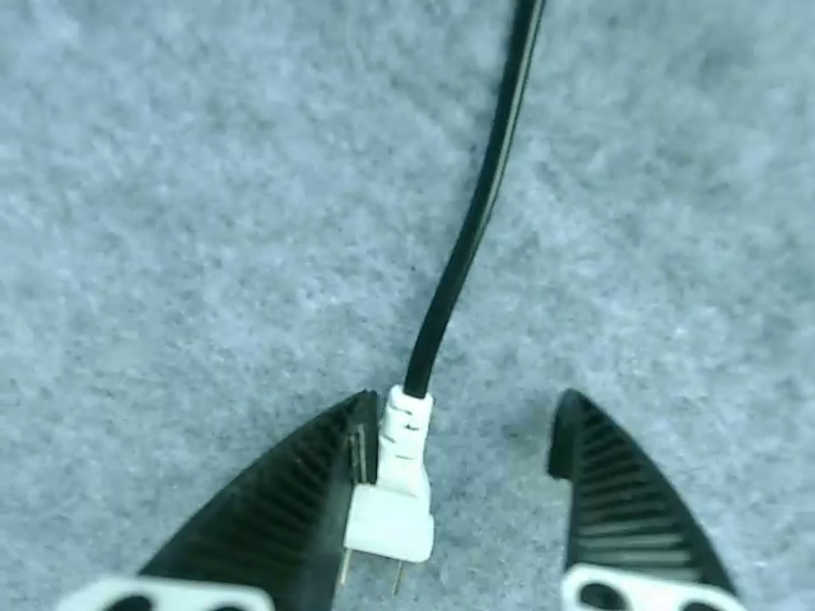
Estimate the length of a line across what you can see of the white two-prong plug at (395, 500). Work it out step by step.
True span ≈ 3.6 cm
Edge pixels: (386, 557), (412, 398)
Apparent span = √((412 - 386)² + (557 - 398)²) = 161 px
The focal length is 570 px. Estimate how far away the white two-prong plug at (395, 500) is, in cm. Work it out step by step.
Distance from the camera = focal length · true span / apparent span = 570 · 3.6 / 161 = 12.7 cm
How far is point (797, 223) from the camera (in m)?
0.116
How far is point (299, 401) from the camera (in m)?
0.133
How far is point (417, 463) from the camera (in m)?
0.125
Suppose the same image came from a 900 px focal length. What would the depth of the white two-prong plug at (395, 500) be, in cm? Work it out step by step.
Distance from the camera = focal length · true span / apparent span = 900 · 3.6 / 161 = 20.1 cm
